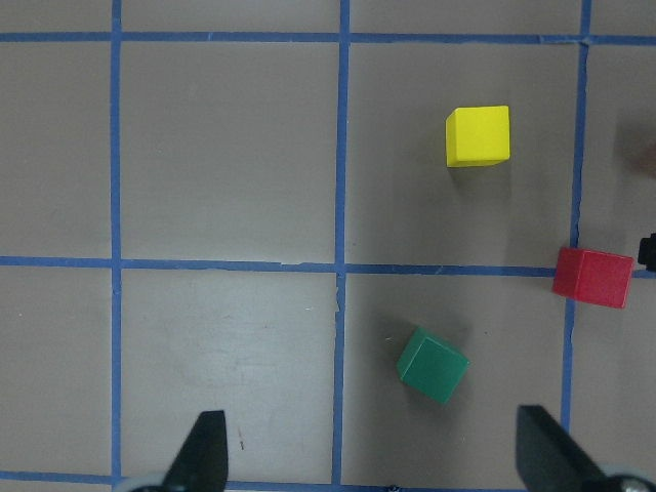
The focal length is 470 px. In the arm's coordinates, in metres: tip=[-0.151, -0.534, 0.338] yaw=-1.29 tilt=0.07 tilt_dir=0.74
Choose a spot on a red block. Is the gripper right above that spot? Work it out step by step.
Red block: at (596, 277)
Going straight down, the gripper lands at: (353, 289)
Error right in the picture ≈ 0.225 m
Error up in the picture ≈ 0.016 m
Picture right, in the arm's axes = (cos(yaw), sin(yaw)) = (cos(-1.29), sin(-1.29)) = (0.277, -0.961)
Picture up, in the arm's axes = (-sin(yaw), cos(yaw)) = (0.961, 0.277)
Move = error right × picture right + error up × picture up = 0.225 × (0.277, -0.961) + 0.016 × (0.961, 0.277) = (0.078, -0.212) m
Target = tip + move = (-0.151, -0.534) + (0.078, -0.212) = (-0.073, -0.746) m
Distance to move = √(0.078² + (-0.212)²) = 0.226 m
Lined up (within 0.02 m)? 0.226 ≥ 0.02, so no
